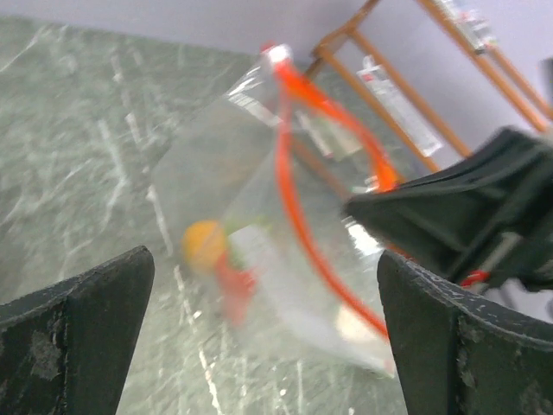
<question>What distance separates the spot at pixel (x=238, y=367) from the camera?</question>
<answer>43.9 cm</answer>
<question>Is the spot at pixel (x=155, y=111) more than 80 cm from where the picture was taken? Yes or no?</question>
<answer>No</answer>
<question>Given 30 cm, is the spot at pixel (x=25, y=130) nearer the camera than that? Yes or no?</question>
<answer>No</answer>
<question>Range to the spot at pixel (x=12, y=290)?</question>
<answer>35.9 cm</answer>
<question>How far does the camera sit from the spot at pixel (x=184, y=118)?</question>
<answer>57.1 cm</answer>
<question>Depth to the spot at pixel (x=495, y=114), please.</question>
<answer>74.9 cm</answer>
